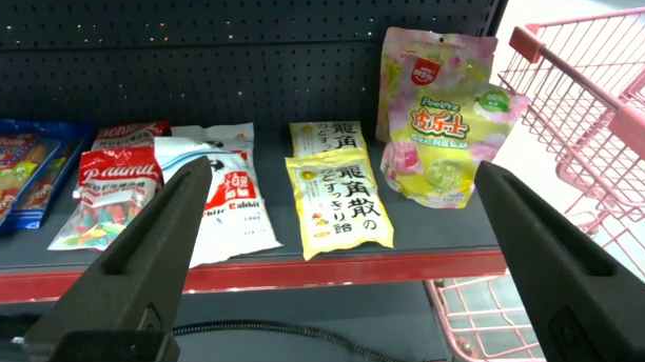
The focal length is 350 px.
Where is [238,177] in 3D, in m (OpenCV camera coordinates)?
(-0.111, -0.004, 0.460)

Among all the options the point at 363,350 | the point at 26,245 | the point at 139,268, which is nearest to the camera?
the point at 139,268

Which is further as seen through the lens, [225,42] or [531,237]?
[225,42]

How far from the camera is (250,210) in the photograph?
44.3 cm

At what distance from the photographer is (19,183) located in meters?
0.48

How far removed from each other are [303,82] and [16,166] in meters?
0.44

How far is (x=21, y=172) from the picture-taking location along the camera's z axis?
0.49 metres

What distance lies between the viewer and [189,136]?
55.8 centimetres

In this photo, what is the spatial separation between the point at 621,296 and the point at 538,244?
0.02m

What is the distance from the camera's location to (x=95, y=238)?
0.43 meters

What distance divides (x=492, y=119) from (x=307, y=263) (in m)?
0.28

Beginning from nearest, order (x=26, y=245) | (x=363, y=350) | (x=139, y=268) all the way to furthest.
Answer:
1. (x=139, y=268)
2. (x=26, y=245)
3. (x=363, y=350)

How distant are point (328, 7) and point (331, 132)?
0.19 m

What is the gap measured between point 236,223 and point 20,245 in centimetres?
28.9

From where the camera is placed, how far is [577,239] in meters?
0.09

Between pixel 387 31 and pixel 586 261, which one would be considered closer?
pixel 586 261

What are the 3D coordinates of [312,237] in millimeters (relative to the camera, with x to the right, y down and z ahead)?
(-13, 72, 440)

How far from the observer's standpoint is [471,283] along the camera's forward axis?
81.4cm

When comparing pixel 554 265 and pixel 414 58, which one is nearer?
pixel 554 265

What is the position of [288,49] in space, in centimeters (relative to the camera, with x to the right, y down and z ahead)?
(-5.2, -19.9, 53.1)

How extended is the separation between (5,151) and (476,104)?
67.1 centimetres

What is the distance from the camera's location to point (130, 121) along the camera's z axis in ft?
1.94

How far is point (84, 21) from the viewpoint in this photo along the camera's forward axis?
0.48m
